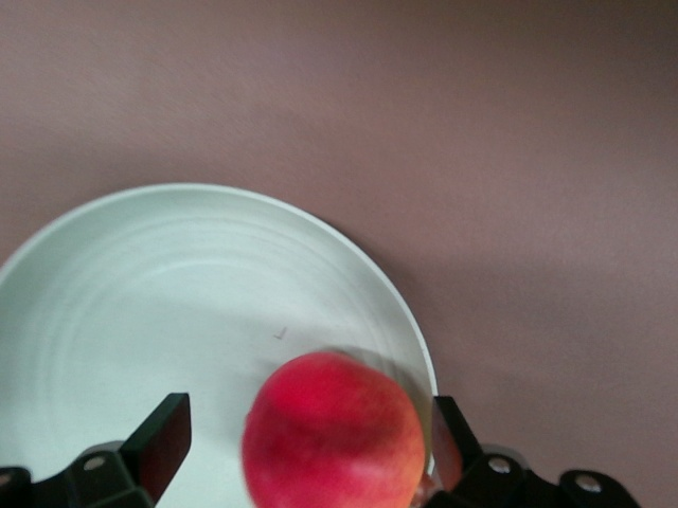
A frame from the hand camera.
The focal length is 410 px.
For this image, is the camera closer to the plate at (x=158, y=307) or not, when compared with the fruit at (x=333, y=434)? No.
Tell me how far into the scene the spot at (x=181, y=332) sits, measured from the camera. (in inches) Around 8.2in.
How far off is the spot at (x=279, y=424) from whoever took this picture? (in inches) Around 6.4in.
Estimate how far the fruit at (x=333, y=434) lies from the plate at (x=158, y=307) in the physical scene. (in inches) Around 4.4in.
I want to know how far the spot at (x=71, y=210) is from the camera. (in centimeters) Around 20.3cm.
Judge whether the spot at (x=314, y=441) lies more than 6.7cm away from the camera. Yes.
